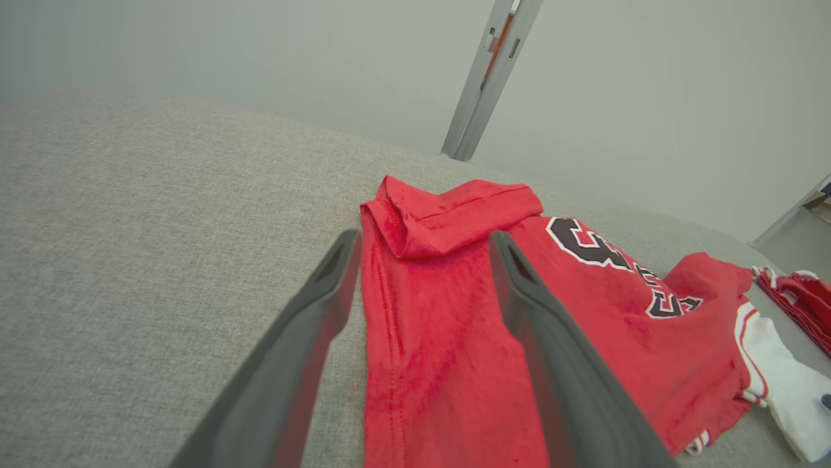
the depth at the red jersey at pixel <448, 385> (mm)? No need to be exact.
150
